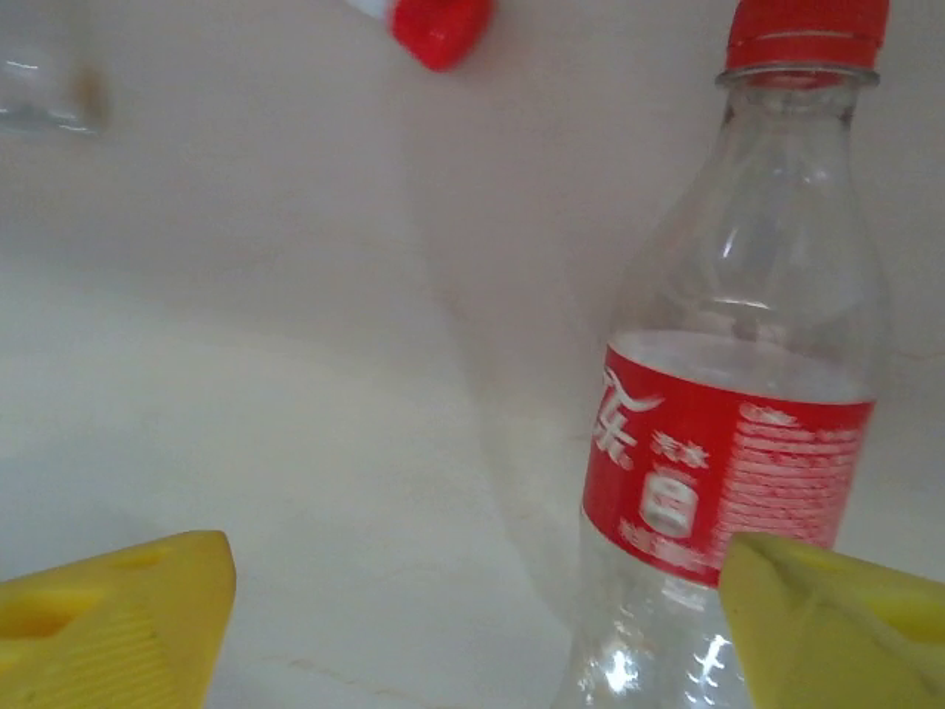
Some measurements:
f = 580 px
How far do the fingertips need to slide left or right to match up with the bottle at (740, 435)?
For the bottle at (740, 435): 54 millimeters to the right.

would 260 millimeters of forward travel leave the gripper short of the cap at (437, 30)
no

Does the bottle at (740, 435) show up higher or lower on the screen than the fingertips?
The bottle at (740, 435) is higher in the photo.

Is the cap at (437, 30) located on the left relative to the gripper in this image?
yes

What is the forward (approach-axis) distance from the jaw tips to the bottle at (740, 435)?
Something like 31 millimeters.

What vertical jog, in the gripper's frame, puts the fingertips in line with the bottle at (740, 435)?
Go 4 millimeters up.

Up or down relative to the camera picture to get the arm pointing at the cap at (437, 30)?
Needs to go up.

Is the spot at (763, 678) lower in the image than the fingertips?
Yes.

